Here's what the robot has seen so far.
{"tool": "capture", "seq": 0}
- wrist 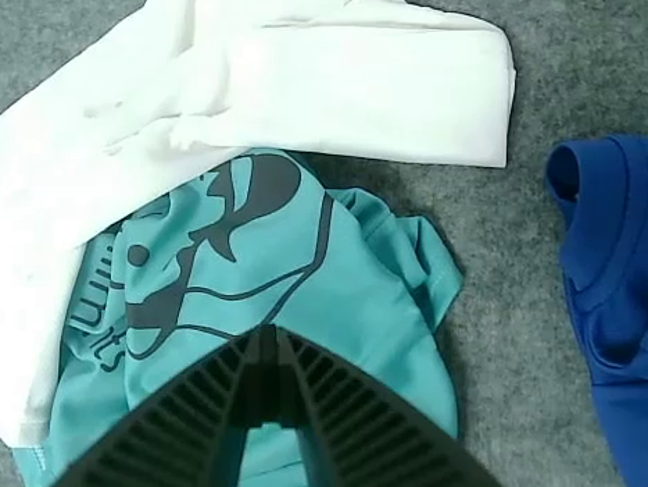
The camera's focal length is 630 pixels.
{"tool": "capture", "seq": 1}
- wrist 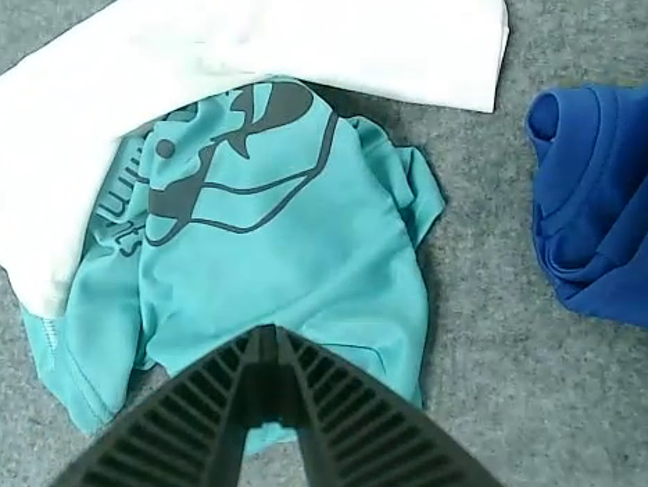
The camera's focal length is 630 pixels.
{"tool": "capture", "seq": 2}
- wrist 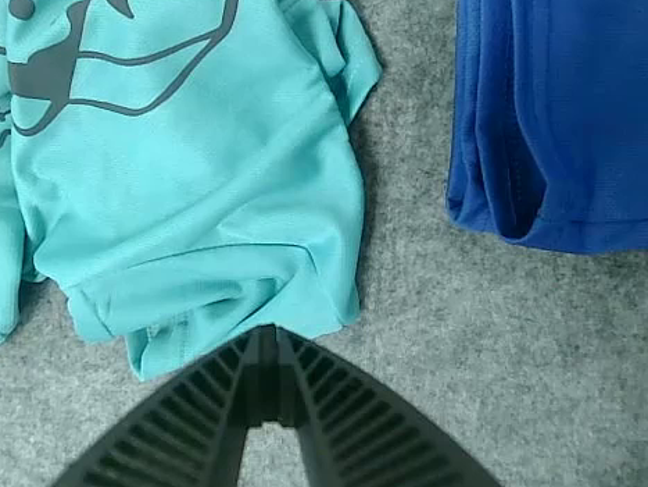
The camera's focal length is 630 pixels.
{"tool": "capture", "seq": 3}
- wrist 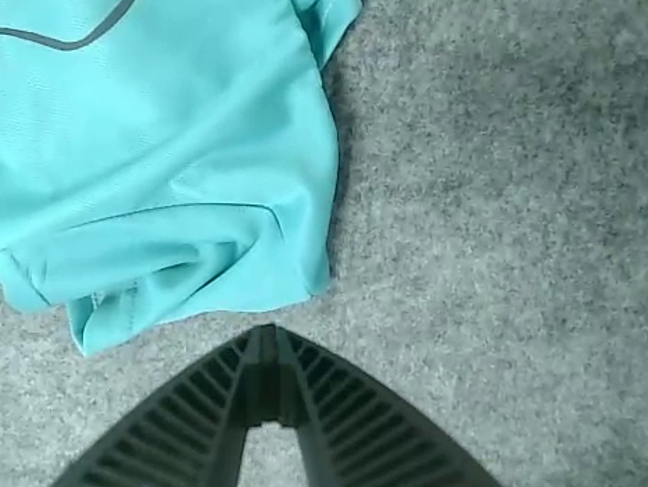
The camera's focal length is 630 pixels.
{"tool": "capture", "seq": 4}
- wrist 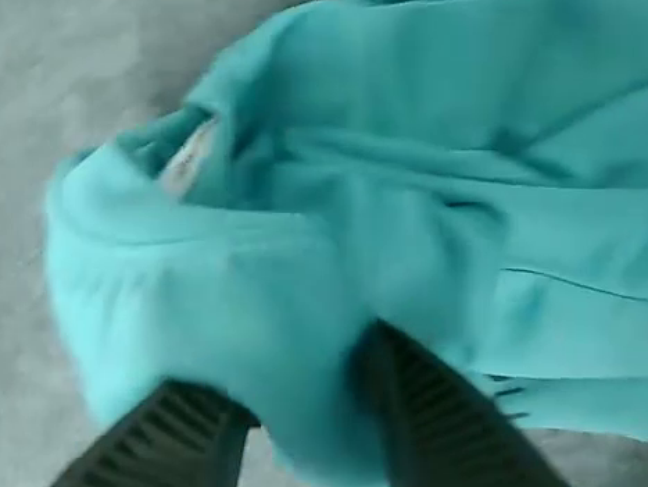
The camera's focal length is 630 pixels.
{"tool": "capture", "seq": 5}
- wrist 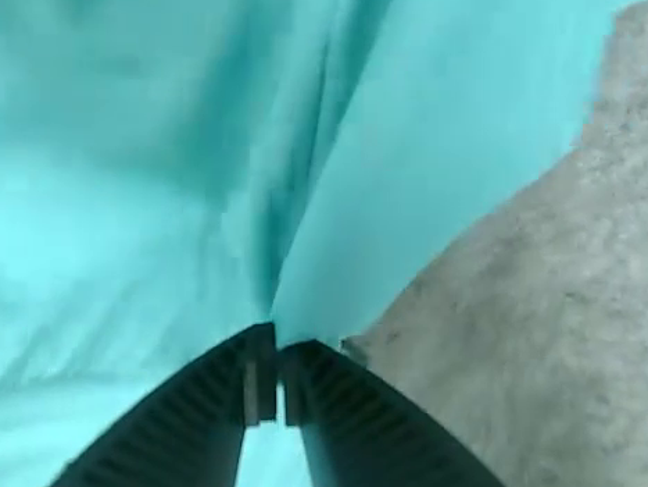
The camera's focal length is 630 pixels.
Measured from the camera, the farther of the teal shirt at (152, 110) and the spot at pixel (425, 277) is the spot at pixel (425, 277).
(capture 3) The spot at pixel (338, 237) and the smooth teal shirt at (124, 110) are 0.089 metres apart.
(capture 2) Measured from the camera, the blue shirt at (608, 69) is 0.219 metres away.
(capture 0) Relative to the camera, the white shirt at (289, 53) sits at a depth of 0.271 metres.
